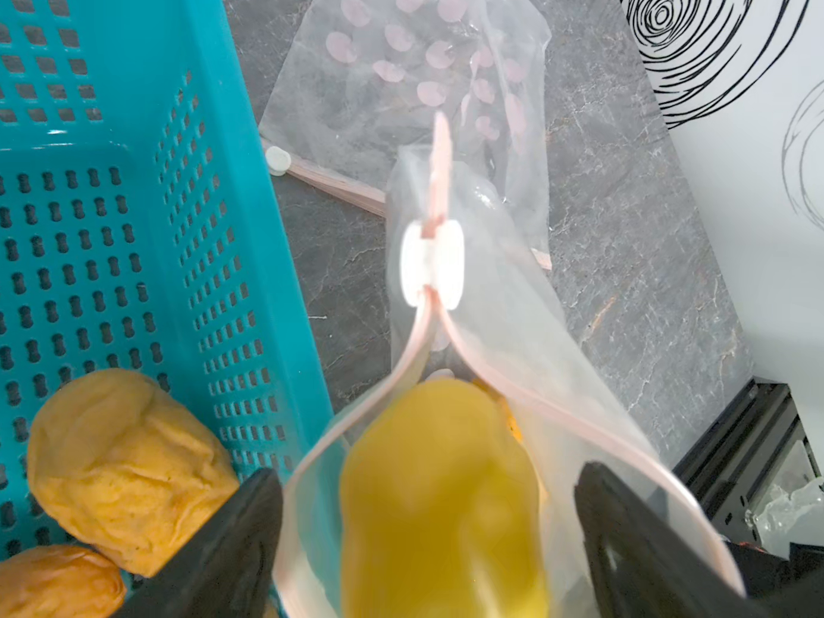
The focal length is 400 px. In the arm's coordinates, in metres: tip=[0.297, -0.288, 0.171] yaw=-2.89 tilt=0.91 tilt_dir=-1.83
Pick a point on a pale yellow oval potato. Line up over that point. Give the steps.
Pale yellow oval potato: at (130, 470)
Where the gripper would land: (275, 434)
Error right in the picture ≈ -0.063 m
Error up in the picture ≈ -0.004 m
Picture right, in the arm's axes = (cos(yaw), sin(yaw)) = (cos(-2.89), sin(-2.89)) = (-0.969, -0.249)
Picture up, in the arm's axes = (-sin(yaw), cos(yaw)) = (0.249, -0.969)
Move = error right * picture right + error up * picture up = -0.063 * (-0.969, -0.249) + (-0.004) * (0.249, -0.969) = (0.060, 0.020) m
New position = tip + move = (0.297, -0.288) + (0.060, 0.020) = (0.357, -0.268) m
Length of the move = sqrt(0.060^2 + 0.020^2) = 0.063 m
Lined up before moving (within 0.02 m)? 0.063 >= 0.02, so no
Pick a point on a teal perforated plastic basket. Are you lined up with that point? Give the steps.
Teal perforated plastic basket: at (71, 232)
Where the gripper would land: (275, 434)
Error right in the picture ≈ -0.107 m
Error up in the picture ≈ 0.094 m
Picture right, in the arm's axes = (cos(yaw), sin(yaw)) = (cos(-2.89), sin(-2.89)) = (-0.969, -0.249)
Picture up, in the arm's axes = (-sin(yaw), cos(yaw)) = (0.249, -0.969)
Move = error right * picture right + error up * picture up = -0.107 * (-0.969, -0.249) + 0.094 * (0.249, -0.969) = (0.127, -0.064) m
New position = tip + move = (0.297, -0.288) + (0.127, -0.064) = (0.424, -0.352) m
Length of the move = sqrt(0.127^2 + (-0.064)^2) = 0.142 m
Lined up (within 0.02 m)? 0.142 >= 0.02, so no
